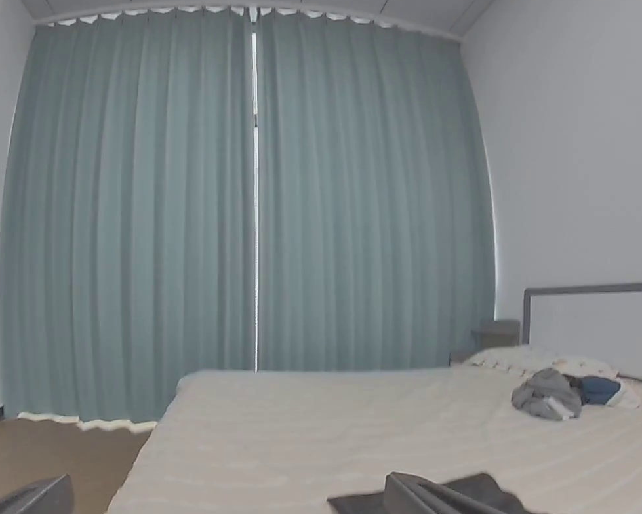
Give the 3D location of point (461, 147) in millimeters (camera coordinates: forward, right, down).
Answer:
(2489, 1040, -798)

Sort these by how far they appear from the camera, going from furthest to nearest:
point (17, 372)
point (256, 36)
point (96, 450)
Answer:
point (256, 36) > point (17, 372) > point (96, 450)

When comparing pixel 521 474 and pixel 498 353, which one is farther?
pixel 498 353

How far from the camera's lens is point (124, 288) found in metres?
1.732

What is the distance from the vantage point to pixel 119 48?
1.940m

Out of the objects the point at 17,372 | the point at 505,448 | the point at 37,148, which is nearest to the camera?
the point at 505,448

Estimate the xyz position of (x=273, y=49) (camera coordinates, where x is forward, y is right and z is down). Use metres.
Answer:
(2.212, -0.256, -1.442)

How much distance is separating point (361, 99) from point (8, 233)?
8.124ft

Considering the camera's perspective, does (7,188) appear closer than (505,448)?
No

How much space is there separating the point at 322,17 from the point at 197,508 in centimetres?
295.0

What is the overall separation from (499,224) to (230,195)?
72.38 inches

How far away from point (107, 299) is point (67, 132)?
115.8 centimetres

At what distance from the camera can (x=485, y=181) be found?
2.497 m

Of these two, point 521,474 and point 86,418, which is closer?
point 521,474

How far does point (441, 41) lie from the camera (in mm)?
2640

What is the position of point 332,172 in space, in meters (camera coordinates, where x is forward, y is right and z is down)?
(2.165, 0.084, -0.527)

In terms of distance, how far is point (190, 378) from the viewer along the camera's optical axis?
140.4 centimetres

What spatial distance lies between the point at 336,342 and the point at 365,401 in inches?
34.93

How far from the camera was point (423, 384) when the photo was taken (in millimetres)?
1416

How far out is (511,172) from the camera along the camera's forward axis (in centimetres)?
227.6

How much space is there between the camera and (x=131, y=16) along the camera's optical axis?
2.005 meters

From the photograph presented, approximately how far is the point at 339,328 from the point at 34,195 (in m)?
2.093

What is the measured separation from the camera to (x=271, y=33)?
2236 millimetres
